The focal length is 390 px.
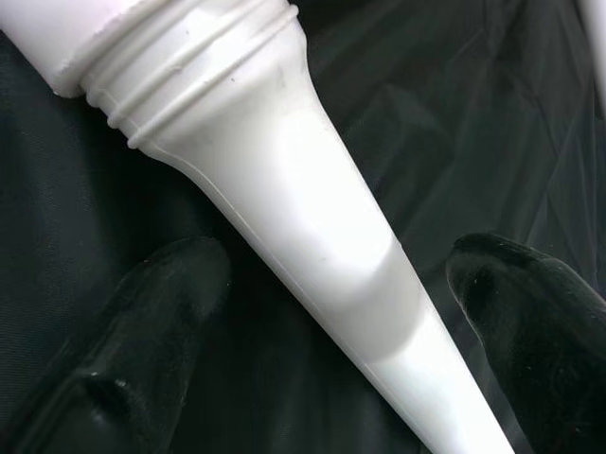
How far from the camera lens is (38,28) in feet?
0.21

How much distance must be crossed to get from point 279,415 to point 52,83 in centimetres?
11.2

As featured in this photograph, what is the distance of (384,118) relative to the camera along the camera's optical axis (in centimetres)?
16.5

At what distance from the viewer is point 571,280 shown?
0.07m

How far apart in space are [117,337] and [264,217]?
0.138 ft

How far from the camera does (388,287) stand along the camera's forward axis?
0.11 m

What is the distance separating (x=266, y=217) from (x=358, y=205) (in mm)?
25

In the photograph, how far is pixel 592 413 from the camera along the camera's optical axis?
56 millimetres

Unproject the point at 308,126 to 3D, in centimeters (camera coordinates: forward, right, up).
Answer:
(8.6, 0.0, 2.3)

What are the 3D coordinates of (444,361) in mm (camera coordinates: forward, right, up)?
(137, 49, -48)

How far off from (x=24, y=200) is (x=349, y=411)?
0.13 meters

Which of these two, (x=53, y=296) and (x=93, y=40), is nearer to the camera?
(x=93, y=40)

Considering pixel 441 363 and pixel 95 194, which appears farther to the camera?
pixel 441 363

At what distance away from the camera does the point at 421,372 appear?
0.433 ft

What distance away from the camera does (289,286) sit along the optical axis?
10.8 centimetres

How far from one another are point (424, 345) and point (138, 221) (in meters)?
0.10

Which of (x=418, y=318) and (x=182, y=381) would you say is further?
(x=418, y=318)

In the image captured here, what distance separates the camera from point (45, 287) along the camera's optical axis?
3.41 inches

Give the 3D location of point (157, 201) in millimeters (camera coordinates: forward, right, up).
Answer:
(99, -39, 6)

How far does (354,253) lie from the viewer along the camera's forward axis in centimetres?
10.1

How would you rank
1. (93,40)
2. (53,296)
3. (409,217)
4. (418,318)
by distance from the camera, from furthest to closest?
(409,217), (418,318), (53,296), (93,40)

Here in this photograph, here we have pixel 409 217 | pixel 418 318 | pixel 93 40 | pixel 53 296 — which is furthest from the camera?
pixel 409 217

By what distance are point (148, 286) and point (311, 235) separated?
0.04 m
